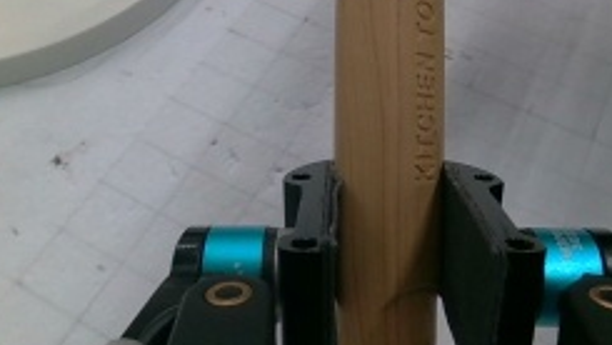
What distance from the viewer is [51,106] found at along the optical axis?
7.86 inches

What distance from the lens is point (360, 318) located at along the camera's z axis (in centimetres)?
8.5

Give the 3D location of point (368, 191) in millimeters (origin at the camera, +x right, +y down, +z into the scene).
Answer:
(10, 3, 83)

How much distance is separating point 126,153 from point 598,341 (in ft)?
0.53

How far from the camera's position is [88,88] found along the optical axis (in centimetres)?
20.3

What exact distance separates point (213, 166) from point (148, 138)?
0.085 ft

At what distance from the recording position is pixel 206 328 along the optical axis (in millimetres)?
62

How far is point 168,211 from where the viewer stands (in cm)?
17.8

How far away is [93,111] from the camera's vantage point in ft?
0.65

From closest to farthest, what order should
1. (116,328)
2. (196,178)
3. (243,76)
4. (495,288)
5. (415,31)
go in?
1. (495,288)
2. (415,31)
3. (116,328)
4. (196,178)
5. (243,76)

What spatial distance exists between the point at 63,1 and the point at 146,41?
0.109 feet

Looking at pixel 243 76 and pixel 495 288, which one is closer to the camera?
pixel 495 288

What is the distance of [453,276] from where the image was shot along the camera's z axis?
0.08 metres

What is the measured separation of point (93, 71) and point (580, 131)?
0.18m

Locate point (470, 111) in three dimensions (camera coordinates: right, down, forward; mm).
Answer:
(61, -23, 198)

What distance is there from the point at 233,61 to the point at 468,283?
155 mm

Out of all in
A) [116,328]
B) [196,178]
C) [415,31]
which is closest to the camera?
[415,31]

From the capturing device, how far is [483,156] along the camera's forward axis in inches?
7.38

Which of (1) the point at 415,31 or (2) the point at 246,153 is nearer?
(1) the point at 415,31

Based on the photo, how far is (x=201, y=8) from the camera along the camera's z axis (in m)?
0.22

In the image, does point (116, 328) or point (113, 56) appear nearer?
point (116, 328)

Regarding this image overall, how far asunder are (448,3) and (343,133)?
0.531 ft

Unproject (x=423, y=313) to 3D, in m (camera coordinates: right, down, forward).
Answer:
(0.019, 0.023, 0.086)
